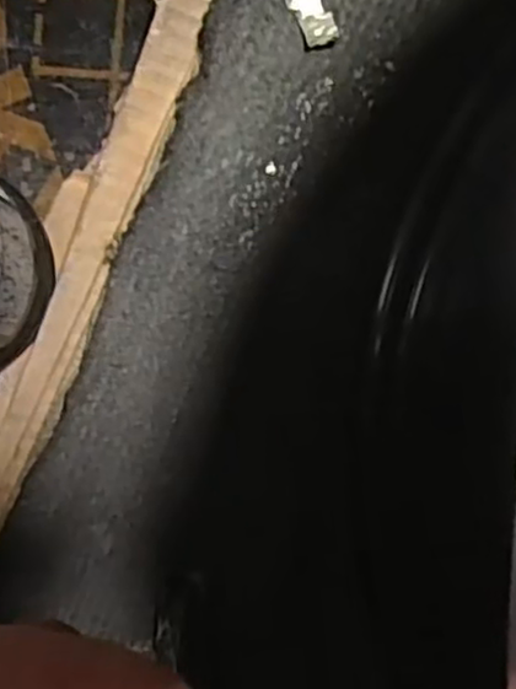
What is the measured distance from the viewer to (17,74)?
32.9 centimetres

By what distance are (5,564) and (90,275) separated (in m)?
0.114

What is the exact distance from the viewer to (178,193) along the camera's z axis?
0.989ft

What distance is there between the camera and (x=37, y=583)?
0.307 m

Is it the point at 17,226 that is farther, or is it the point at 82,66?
the point at 82,66

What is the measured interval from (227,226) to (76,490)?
0.365ft

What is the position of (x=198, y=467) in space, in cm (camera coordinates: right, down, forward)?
(-2.2, 4.5, 30.4)

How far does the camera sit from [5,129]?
32.8 centimetres

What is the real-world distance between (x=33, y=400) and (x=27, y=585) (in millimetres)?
70

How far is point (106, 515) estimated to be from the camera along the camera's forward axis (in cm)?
30.3

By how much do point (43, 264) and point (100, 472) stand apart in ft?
0.262

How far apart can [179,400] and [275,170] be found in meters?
0.090

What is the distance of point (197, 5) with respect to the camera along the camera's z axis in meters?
0.310

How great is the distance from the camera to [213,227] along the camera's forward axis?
0.304 metres

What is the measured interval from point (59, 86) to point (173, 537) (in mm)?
179

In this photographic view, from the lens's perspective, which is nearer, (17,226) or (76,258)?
(17,226)

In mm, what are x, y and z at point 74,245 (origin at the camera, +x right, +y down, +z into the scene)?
(-69, -37, 312)

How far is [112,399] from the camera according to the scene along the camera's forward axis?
0.303 metres

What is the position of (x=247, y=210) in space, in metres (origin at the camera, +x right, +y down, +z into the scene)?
(-0.004, -0.048, 0.304)

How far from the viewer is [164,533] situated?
0.995 feet
